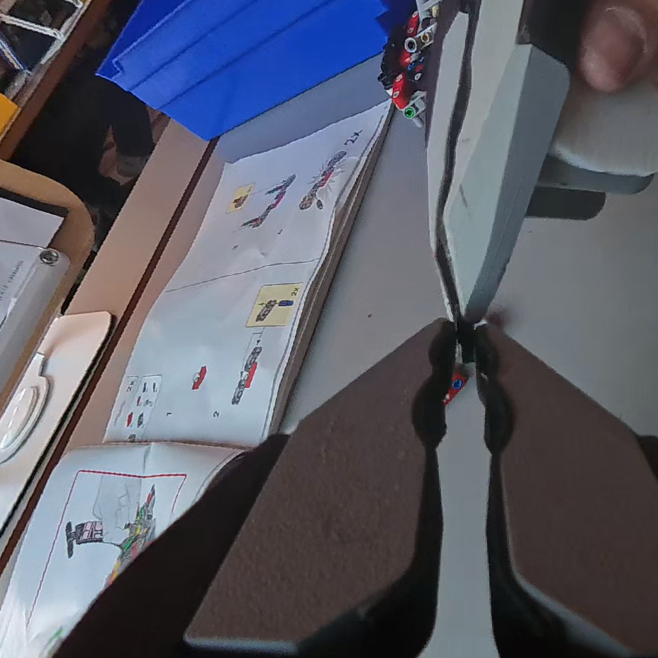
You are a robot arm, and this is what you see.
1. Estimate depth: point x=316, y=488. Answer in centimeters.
8.6
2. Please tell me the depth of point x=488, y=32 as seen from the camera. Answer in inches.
5.7
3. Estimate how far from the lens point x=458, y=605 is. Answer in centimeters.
18.8
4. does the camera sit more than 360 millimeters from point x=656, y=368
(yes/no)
no
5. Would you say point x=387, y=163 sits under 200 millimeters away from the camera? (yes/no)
no
